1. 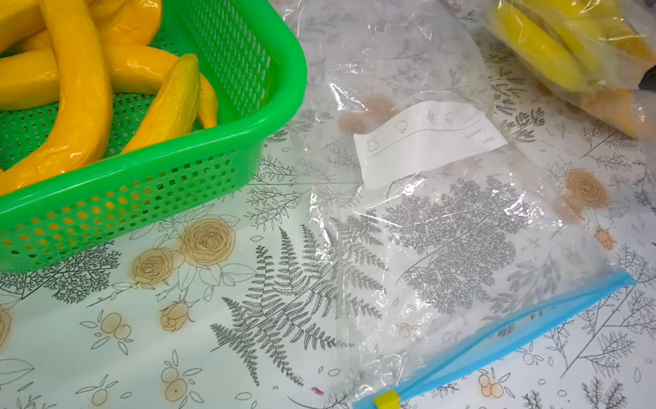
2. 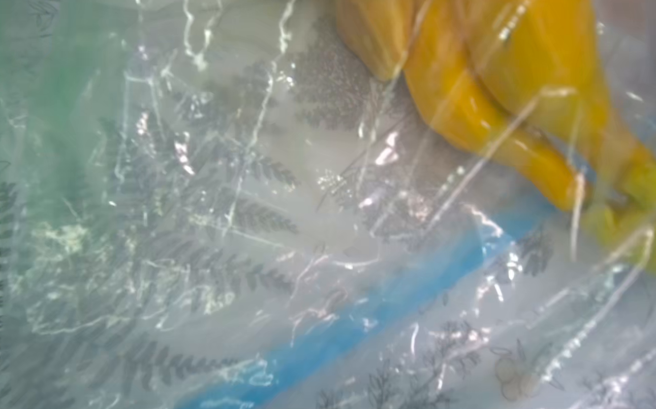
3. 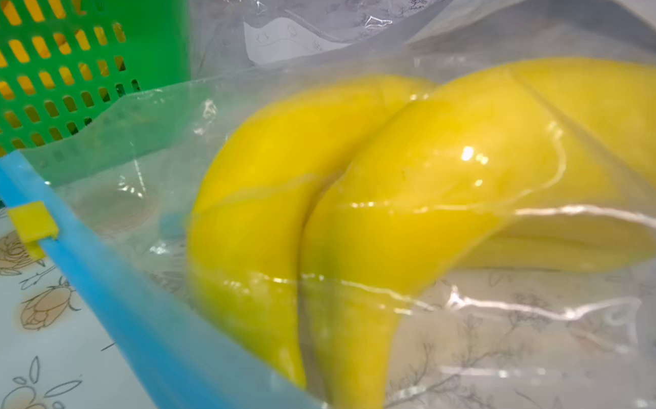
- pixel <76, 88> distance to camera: 157 mm
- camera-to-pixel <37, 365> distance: 121 mm
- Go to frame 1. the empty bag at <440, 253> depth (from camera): 283 mm
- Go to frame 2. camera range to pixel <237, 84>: 143 mm
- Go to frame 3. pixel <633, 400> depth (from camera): 120 mm
